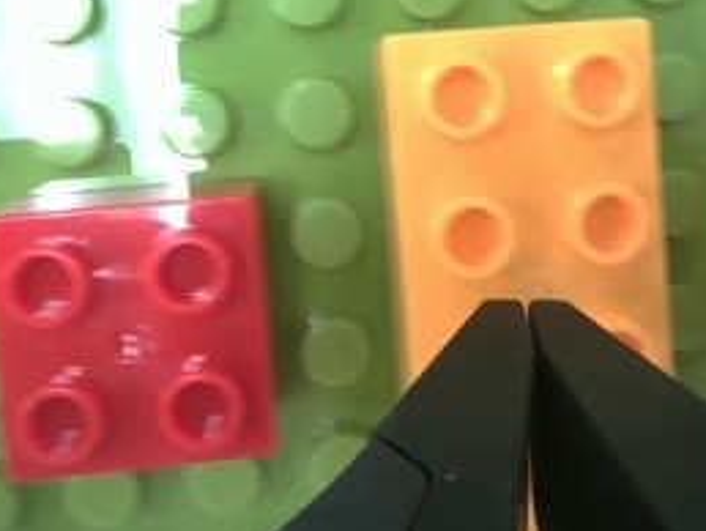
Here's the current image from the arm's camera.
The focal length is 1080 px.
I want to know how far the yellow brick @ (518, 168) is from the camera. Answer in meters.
0.129
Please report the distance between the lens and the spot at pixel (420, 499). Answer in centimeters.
6.7
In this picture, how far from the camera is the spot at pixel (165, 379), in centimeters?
14.1
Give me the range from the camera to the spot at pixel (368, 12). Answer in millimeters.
148
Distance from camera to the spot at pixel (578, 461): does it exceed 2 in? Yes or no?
Yes.
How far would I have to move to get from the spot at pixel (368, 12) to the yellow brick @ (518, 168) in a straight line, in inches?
1.4
